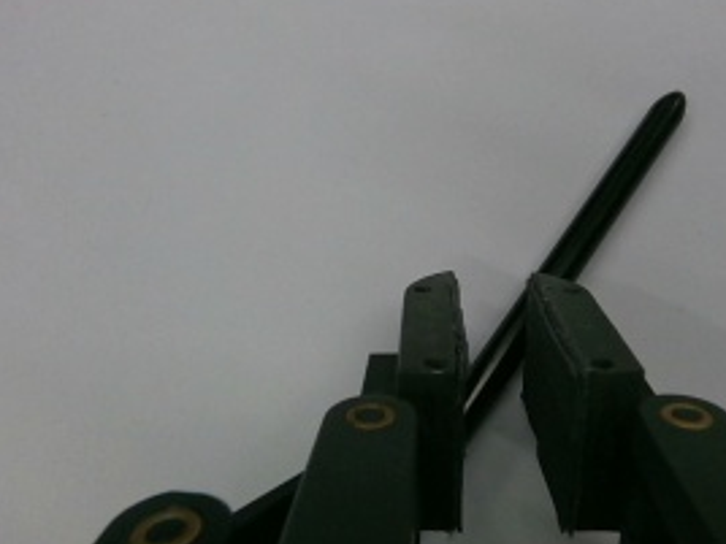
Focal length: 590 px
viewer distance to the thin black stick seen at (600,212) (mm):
118
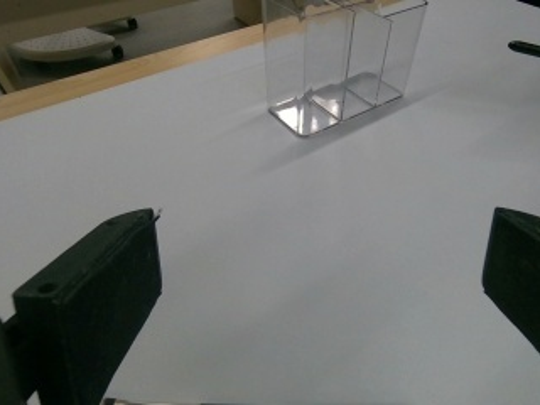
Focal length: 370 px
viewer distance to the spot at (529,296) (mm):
76
